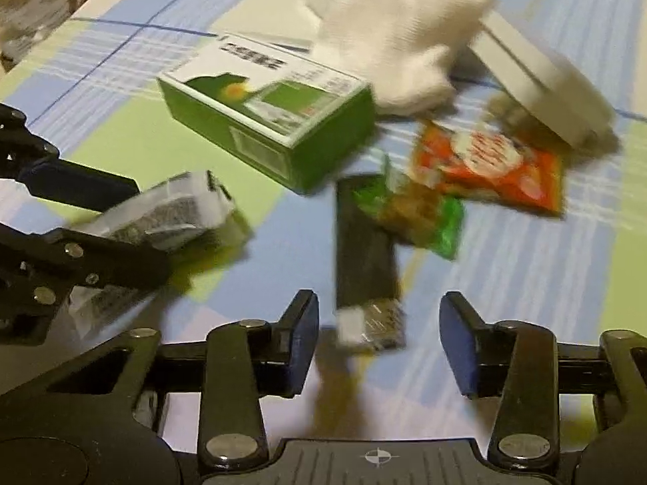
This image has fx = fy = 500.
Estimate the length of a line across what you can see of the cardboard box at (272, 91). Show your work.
Actual size ~ 6.2 cm
Edge pixels: (234, 155), (296, 53)
Apparent size = sqrt((296 - 234)**2 + (155 - 53)**2) = 119 px
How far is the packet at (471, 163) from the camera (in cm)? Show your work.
Actual size ~ 6.7 cm
Edge pixels: (412, 152), (561, 180)
Apparent size = sqrt((561 - 412)**2 + (180 - 152)**2) = 152 px
Depth = focal length * actual size / apparent size = 500 * 6.7 / 152 = 22.0 cm
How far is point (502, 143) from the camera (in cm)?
21.5
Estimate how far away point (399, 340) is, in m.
0.169
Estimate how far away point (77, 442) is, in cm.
5.1
